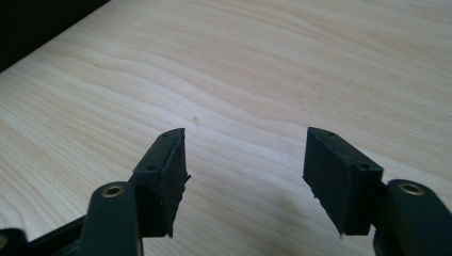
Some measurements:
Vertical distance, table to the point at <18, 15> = 2.8 cm.
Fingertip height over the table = 2.6 cm.
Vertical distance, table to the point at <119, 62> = 0.0 cm.
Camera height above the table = 12.6 cm.
